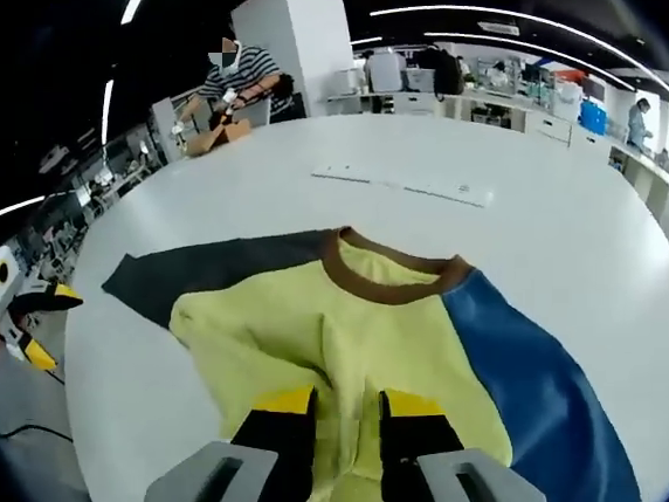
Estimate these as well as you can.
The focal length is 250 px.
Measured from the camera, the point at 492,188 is 30.0 centimeters away.
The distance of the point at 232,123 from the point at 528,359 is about 137.8 centimeters.
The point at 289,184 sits 42.0 centimeters from the camera.
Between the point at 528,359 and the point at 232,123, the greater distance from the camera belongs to the point at 232,123.
